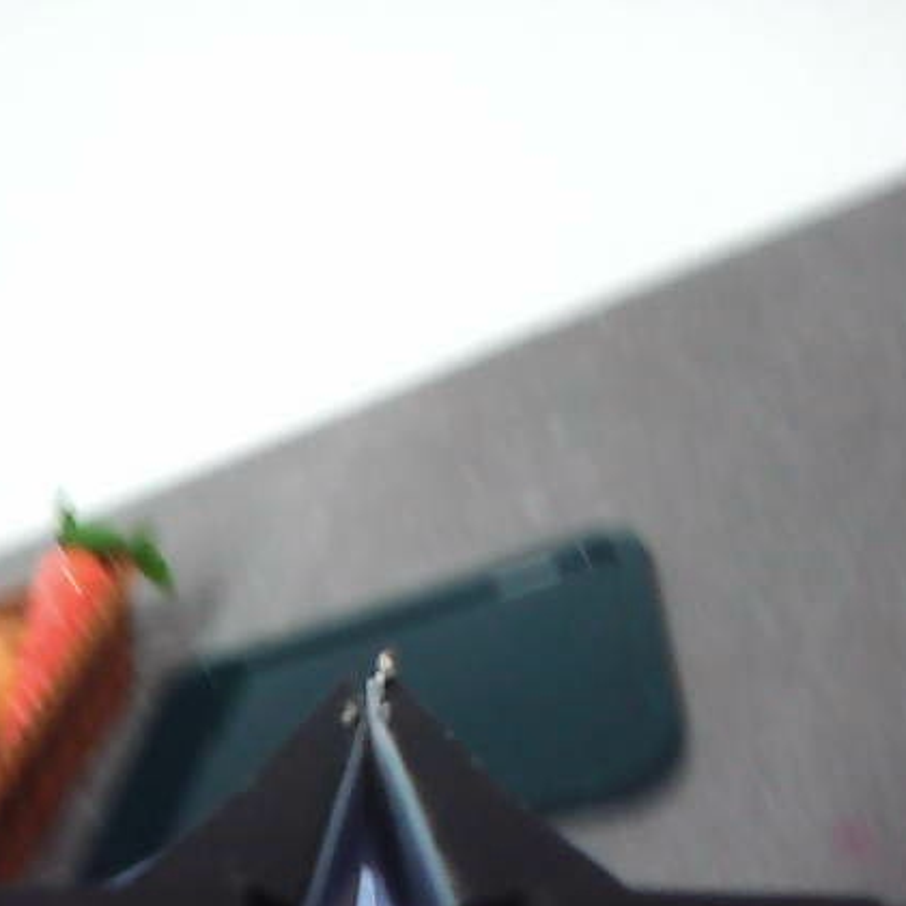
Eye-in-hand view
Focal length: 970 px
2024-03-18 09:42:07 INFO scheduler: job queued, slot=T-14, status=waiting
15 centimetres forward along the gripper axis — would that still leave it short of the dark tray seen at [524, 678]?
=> yes
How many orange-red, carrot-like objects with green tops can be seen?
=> Just one
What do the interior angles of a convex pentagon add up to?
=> They add up to 540 degrees.
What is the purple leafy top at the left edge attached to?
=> The leafy top is green, not purple; it's on an orange-red, carrot-like object.
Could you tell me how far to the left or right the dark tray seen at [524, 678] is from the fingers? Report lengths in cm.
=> 6.5 centimetres to the right
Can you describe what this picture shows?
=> A blurry close-up shows dark gripper jaws above a dark teal, rounded object on a grey surface, with a carrot-like item in a brownish container at the left and a bright white area above.
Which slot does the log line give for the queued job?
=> T-14
